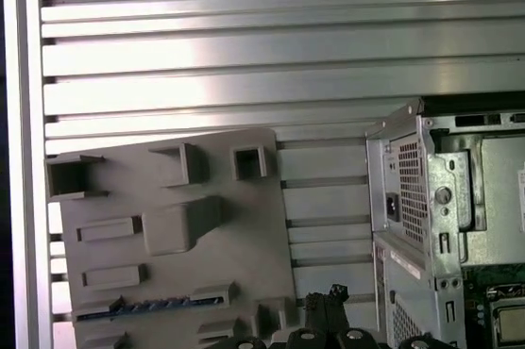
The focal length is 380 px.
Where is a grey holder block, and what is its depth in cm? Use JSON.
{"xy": [173, 228], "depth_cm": 23.0}
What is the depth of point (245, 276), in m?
0.368
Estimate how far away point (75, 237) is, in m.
0.365
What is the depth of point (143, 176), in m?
0.368
